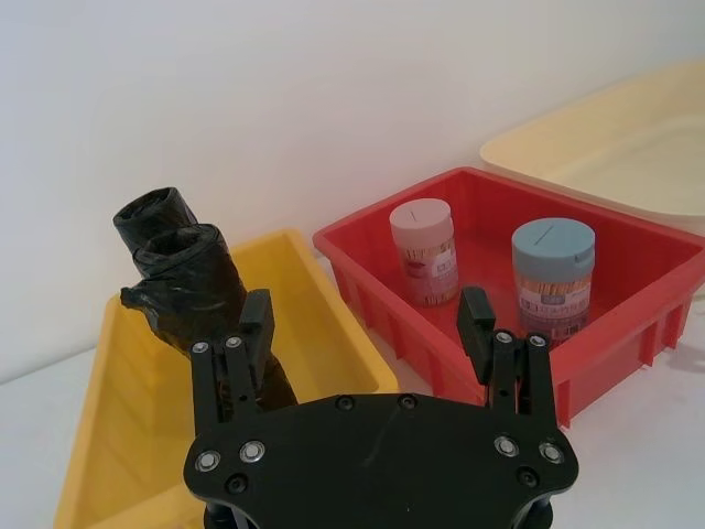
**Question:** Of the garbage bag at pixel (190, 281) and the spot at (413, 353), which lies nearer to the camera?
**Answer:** The garbage bag at pixel (190, 281)

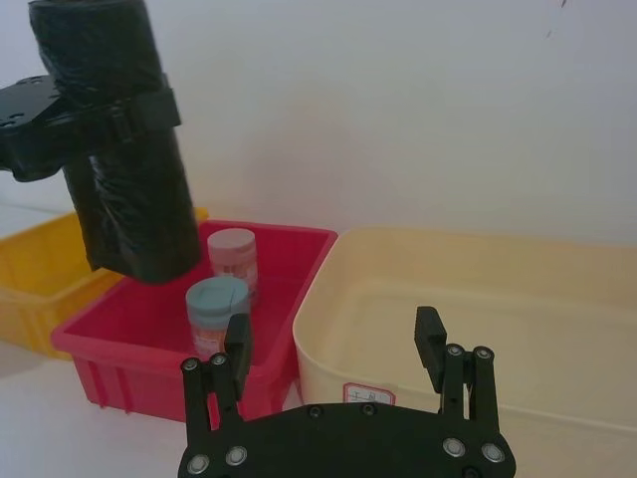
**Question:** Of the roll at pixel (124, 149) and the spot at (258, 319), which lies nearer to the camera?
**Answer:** The roll at pixel (124, 149)

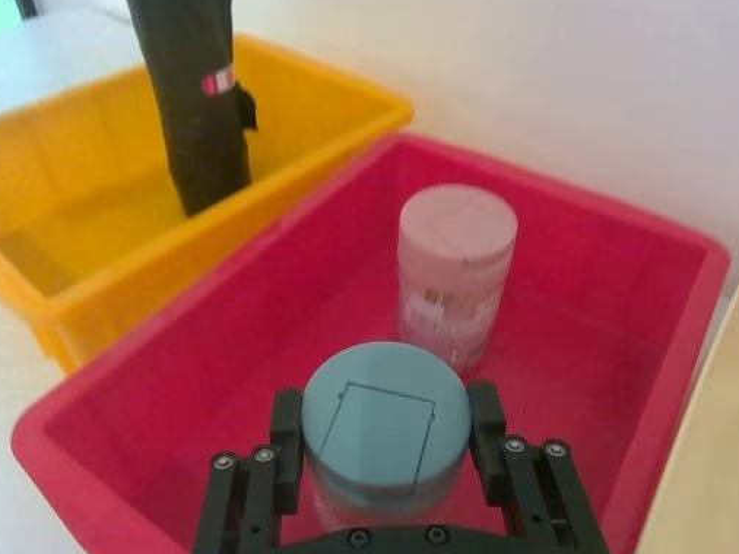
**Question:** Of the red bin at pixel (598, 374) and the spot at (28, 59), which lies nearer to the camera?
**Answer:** The red bin at pixel (598, 374)

